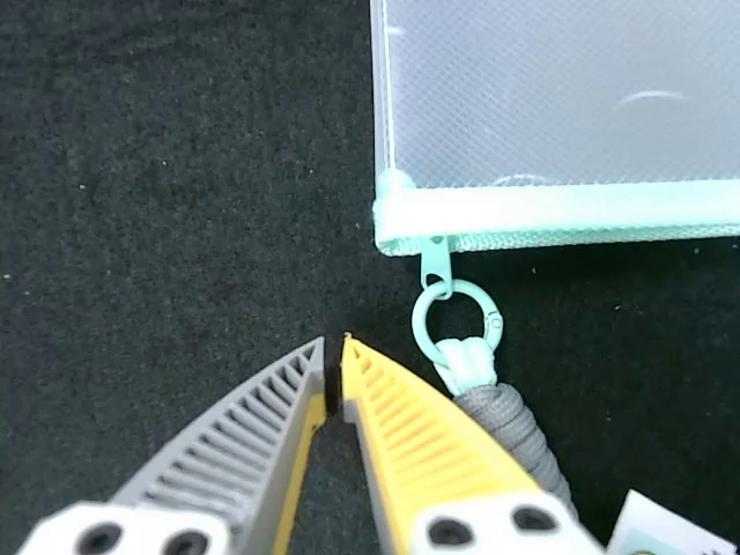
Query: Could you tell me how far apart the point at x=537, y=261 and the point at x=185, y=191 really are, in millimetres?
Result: 97 mm
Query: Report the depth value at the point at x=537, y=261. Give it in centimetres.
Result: 13.6 cm
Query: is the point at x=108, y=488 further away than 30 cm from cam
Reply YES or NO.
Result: NO
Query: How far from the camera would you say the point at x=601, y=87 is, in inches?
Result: 5.5 in
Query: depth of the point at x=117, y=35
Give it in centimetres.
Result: 15.4 cm
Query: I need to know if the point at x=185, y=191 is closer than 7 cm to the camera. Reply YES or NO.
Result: NO
